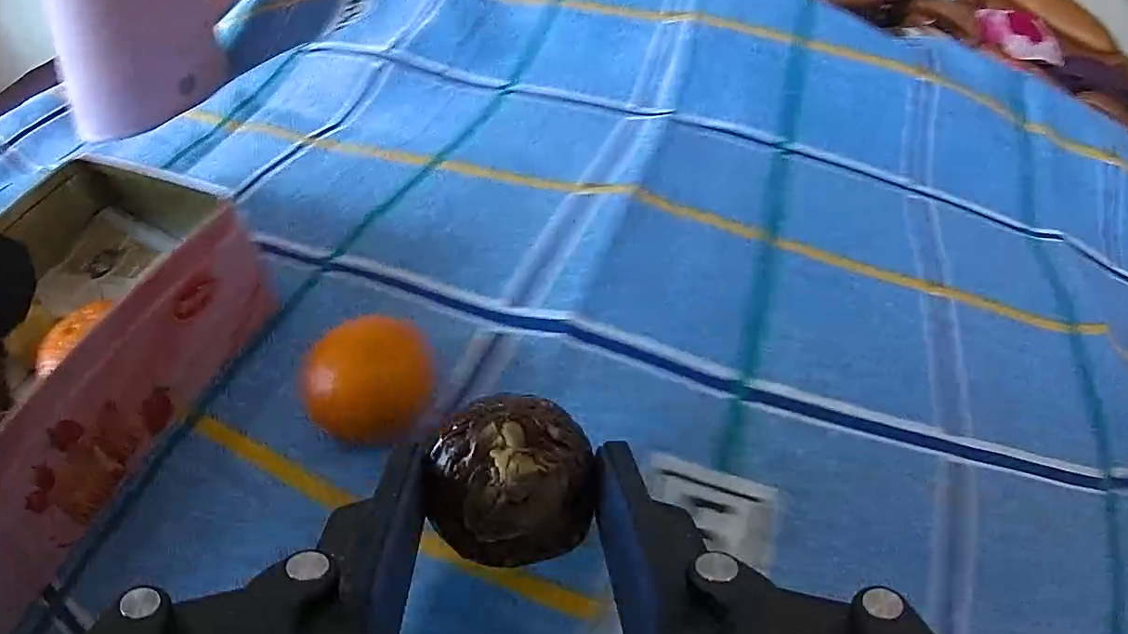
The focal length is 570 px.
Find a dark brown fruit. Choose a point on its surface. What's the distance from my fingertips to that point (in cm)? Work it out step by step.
Where the fingertips would meet: pixel (510, 466), depth: about 12.9 cm
Dark brown fruit: pixel (506, 472), depth: about 10.4 cm
Ahead = object depth - fingertip depth = 10.4 - 12.9 = -2.5 cm
Right of the fingertips: about -0.1 cm
Down from the fingertips: about -0.6 cm
Straight-line distance = sqrt(ahead^2 + right^2 + down^2) = sqrt((-2.5)^2 + (-0.1)^2 + (-0.6)^2) = 2.6 cm
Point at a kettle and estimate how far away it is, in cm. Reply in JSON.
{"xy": [129, 15], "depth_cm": 28.6}
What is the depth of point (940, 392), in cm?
15.0
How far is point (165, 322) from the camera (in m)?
0.15
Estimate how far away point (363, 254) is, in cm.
21.5
